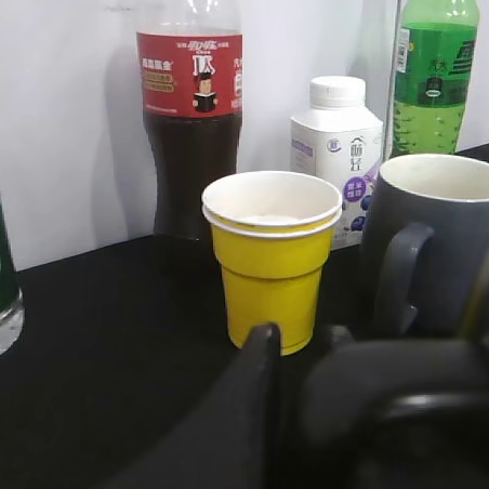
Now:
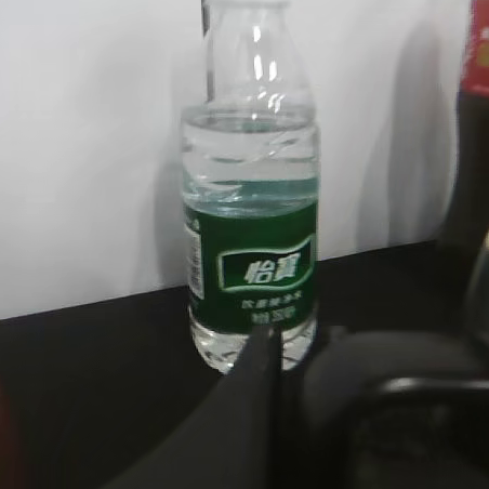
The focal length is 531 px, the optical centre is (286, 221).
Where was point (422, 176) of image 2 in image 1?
[149, 176]
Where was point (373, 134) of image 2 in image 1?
[92, 143]
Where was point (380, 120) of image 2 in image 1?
[96, 131]
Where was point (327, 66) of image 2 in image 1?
[30, 87]
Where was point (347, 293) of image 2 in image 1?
[73, 285]
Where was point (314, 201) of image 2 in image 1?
out of view
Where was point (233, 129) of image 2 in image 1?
out of view
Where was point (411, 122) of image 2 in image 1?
[128, 131]
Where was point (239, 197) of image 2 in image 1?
out of view
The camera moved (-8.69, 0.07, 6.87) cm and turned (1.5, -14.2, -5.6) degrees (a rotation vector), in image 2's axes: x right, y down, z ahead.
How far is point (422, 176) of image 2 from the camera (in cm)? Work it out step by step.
Same point in image 1: (149, 176)
Lens distortion: small
With the camera's turn undone = (149, 176) rotated by (-1.5, 14.2, 5.6) degrees = (288, 185)
Disparity in x = 288 - 422 = -134 px
Pixels from centre = 288 - 286 = 2 px
Depth = (focal length · move right - pixels from centre · move ahead) / disparity = (531 · (-8.69) - 2 · 6.87) / (-134) = (-4614.39 - 13.74) / (-134) = -4628.13 / (-134) = 34.5 cm
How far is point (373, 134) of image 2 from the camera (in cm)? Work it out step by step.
Same point in image 1: (92, 143)
Lens distortion: small
With the camera's turn undone = (92, 143) rotated by (-1.5, 14.2, 5.6) degrees = (239, 150)
Disparity in x = 239 - 373 = -134 px
Pixels from centre = 239 - 286 = -47 px
Depth = (focal length · move right - pixels from centre · move ahead) / disparity = (531 · (-8.69) - (-47) · 6.87) / (-134) = (-4614.39 - (-322.89)) / (-134) = -4291.5 / (-134) = 32.0 cm
